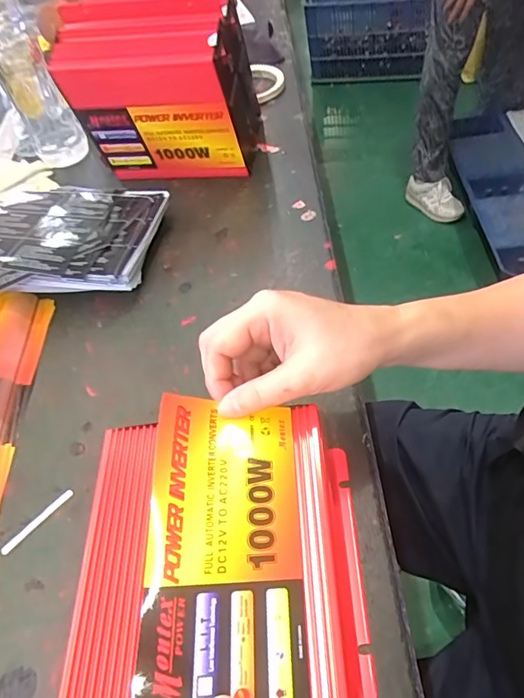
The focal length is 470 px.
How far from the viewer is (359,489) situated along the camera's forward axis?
32.6 centimetres

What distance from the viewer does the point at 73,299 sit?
498 millimetres

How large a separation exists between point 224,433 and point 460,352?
0.171 m

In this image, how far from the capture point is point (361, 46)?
204.5 centimetres

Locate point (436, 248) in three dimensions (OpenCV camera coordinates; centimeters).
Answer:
(55.2, -30.7, 148.3)

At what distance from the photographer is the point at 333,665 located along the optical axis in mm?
212

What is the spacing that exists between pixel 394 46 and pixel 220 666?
227.2 centimetres

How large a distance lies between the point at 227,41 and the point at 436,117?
3.764 feet

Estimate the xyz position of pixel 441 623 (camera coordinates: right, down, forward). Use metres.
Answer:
(0.358, 0.549, 0.853)

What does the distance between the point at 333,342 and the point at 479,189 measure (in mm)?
1367

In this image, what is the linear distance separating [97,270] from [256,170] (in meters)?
0.237

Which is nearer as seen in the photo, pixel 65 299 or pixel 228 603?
pixel 228 603

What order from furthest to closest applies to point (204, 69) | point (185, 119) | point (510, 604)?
1. point (185, 119)
2. point (204, 69)
3. point (510, 604)

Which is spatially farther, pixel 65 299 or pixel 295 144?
pixel 295 144

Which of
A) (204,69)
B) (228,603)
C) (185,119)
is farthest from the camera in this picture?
(185,119)

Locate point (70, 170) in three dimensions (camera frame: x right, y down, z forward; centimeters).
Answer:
(-23.1, -21.3, 64.6)

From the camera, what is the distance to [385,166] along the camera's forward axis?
179.3 cm

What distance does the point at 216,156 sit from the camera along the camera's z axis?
1.870ft

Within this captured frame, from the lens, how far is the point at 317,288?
46.0 cm

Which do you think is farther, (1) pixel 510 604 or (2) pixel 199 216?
(2) pixel 199 216

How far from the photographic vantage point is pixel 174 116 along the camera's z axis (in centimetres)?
52.8

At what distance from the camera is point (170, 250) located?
52.9 cm

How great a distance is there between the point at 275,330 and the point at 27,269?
0.961 feet
